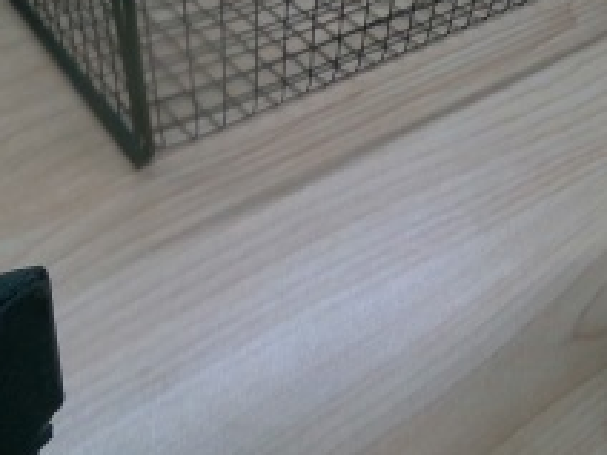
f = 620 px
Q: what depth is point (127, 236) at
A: 20.6 centimetres.
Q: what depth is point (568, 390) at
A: 18.0 centimetres.
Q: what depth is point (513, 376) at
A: 18.2 centimetres.
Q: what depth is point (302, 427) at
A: 16.8 centimetres.
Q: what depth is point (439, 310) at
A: 19.6 centimetres.
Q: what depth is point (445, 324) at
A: 19.2 centimetres.
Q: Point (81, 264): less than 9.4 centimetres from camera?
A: Nope.
